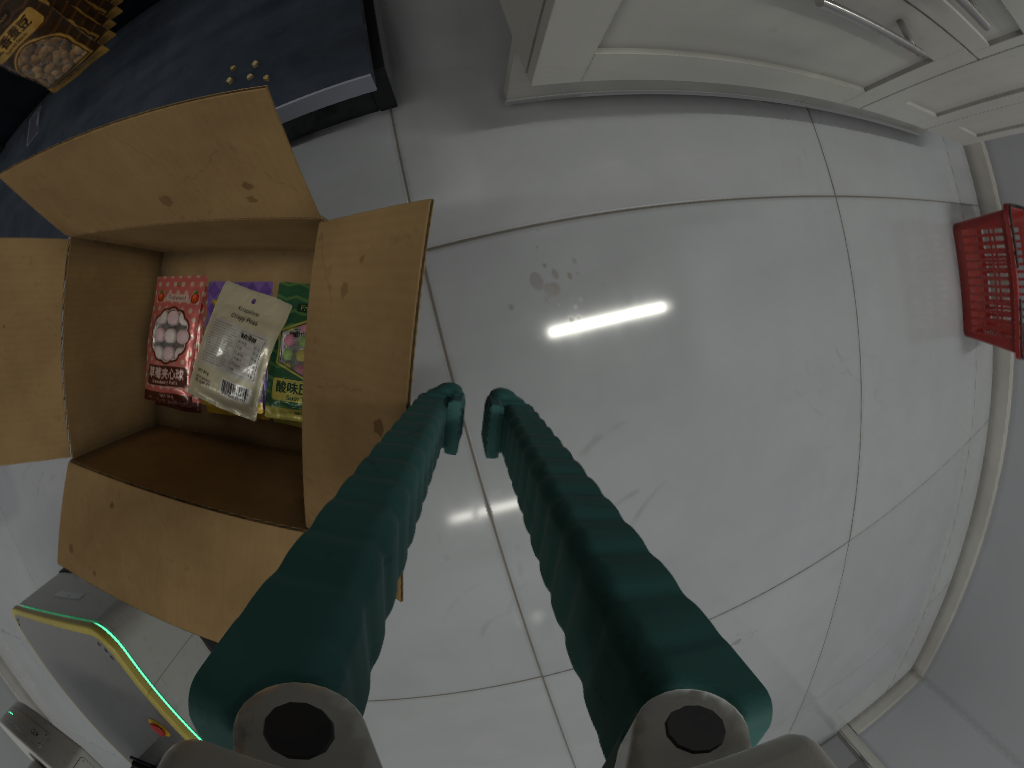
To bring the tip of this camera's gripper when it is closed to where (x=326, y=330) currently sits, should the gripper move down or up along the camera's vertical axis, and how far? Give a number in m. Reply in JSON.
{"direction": "up", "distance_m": 0.069}

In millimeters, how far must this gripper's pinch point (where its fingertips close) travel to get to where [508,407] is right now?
35

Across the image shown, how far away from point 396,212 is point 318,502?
0.255 m

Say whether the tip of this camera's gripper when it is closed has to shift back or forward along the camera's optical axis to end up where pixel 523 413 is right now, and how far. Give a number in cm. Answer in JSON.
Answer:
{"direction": "back", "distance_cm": 4.0}

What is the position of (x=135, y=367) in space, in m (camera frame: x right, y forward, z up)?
(-0.595, 0.446, 0.026)

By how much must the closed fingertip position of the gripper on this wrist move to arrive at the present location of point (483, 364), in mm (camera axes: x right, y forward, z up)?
(-11, 260, 53)

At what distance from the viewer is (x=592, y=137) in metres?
0.523

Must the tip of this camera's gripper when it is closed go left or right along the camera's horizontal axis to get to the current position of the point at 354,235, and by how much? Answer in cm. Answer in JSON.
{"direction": "left", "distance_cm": 9.0}

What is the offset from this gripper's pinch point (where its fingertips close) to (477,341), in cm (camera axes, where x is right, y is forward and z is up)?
(-1.9, 25.5, 8.4)

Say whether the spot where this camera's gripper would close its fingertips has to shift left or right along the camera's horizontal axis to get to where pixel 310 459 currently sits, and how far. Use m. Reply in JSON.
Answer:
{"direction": "left", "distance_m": 0.152}

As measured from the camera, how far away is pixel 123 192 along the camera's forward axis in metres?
0.223

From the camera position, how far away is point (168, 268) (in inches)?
18.87

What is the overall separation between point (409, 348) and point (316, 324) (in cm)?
12.3

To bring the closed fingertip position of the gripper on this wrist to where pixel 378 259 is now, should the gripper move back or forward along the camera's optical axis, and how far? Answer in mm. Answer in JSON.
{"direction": "back", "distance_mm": 41}

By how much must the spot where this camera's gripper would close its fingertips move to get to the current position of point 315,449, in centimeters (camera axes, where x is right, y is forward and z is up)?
(-14.2, 2.1, -3.1)

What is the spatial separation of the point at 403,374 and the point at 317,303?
0.418 feet

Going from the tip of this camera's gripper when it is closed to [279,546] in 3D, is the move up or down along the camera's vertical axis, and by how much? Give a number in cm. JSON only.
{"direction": "down", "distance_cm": 13.5}

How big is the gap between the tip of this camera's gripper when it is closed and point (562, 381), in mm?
294

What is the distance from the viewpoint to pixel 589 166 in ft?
1.738

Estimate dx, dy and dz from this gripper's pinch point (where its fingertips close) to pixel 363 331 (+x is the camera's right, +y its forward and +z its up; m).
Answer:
(-0.076, -0.029, 0.063)
